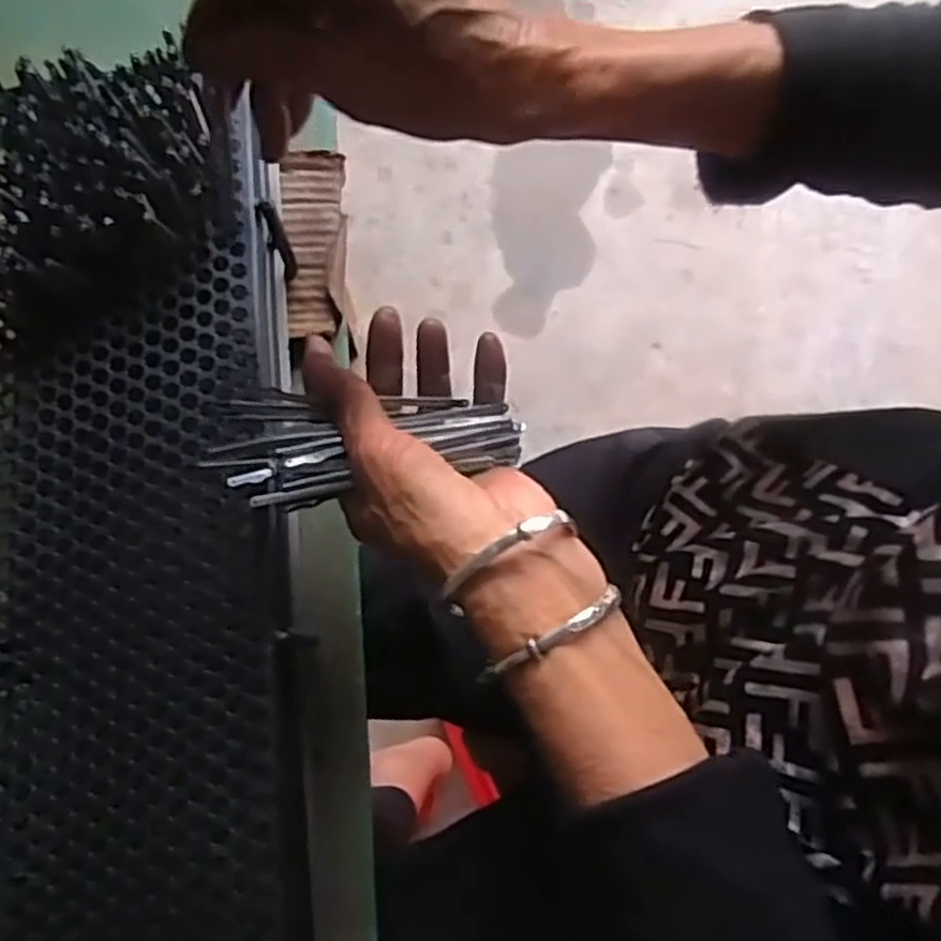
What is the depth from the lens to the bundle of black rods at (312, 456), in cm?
35.8
